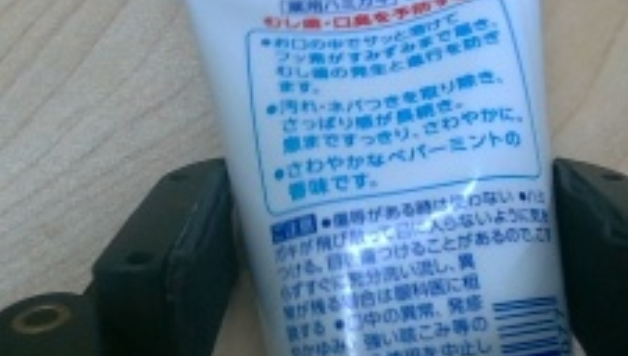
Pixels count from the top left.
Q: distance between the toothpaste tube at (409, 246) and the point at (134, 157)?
5.6 centimeters
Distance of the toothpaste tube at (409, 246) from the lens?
8.0 centimeters
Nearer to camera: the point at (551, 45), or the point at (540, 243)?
the point at (540, 243)
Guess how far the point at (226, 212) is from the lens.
9.0 centimeters
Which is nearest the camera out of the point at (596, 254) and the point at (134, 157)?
the point at (596, 254)
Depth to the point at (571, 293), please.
8.4 centimeters
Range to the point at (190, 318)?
7.3 centimeters
